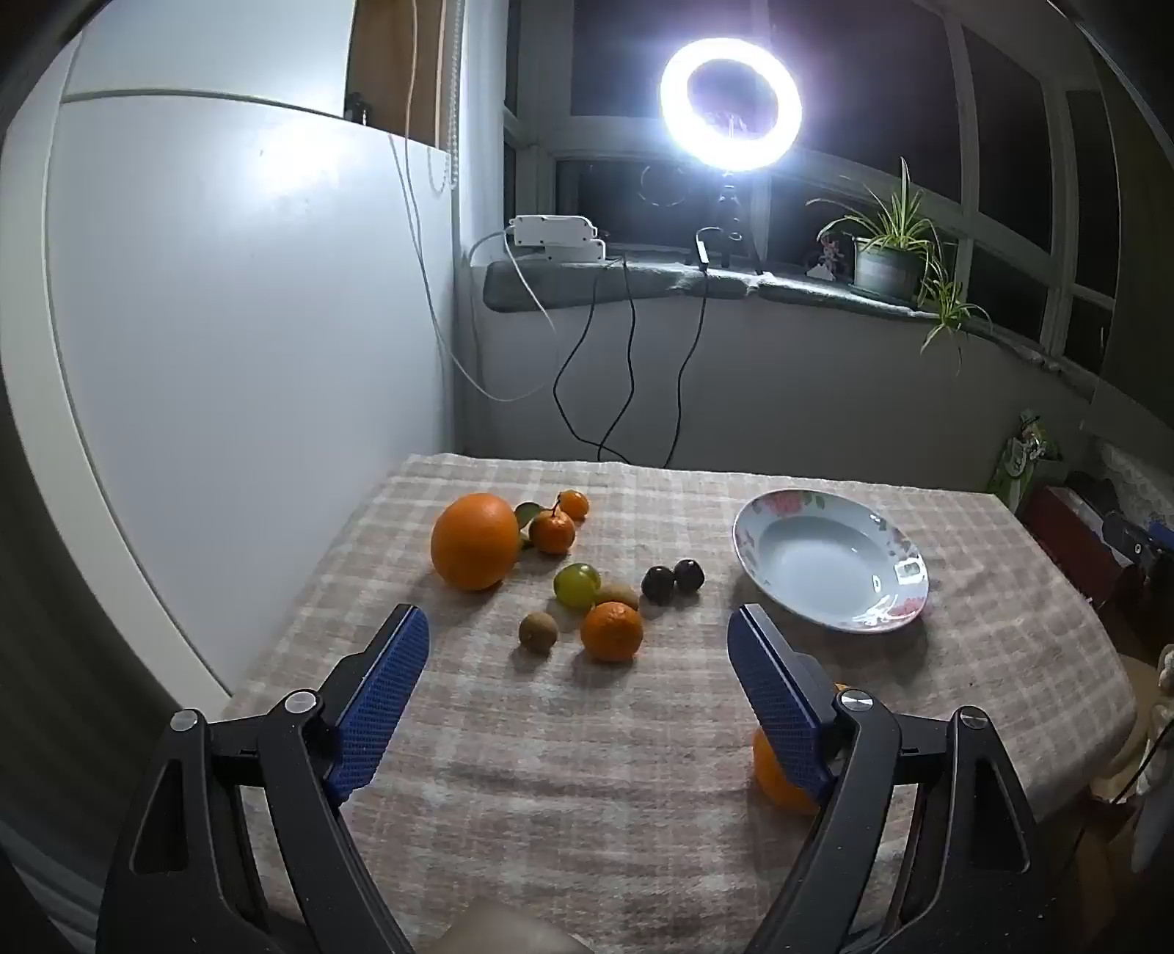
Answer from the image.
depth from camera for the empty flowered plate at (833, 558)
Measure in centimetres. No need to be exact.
approximately 35 centimetres

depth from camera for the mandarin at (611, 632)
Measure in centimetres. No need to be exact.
approximately 27 centimetres

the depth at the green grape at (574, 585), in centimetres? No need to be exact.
approximately 32 centimetres

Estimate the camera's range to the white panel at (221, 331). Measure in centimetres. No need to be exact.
approximately 22 centimetres

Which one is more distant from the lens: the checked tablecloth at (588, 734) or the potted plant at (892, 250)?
the potted plant

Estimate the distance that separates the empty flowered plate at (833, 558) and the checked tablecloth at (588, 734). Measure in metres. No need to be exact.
approximately 0.26 metres

